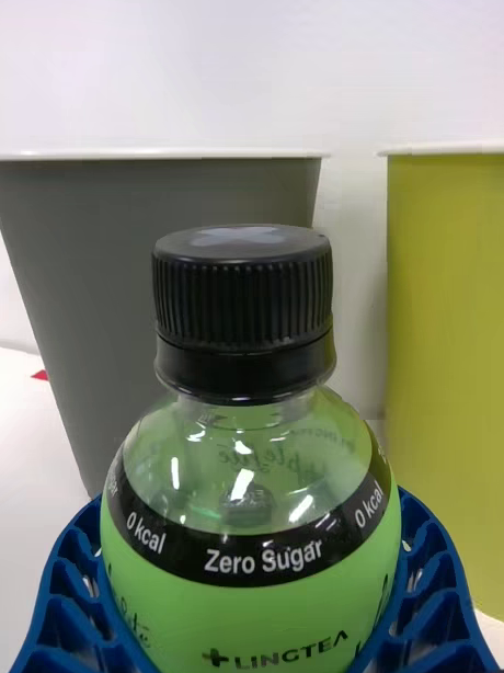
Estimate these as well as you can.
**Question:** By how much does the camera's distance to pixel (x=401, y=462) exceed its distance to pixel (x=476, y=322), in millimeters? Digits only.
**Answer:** 79

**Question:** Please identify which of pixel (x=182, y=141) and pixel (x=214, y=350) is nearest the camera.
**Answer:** pixel (x=214, y=350)

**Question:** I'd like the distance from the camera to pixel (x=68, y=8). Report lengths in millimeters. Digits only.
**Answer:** 338

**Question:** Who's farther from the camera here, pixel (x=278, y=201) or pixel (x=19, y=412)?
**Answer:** pixel (x=19, y=412)

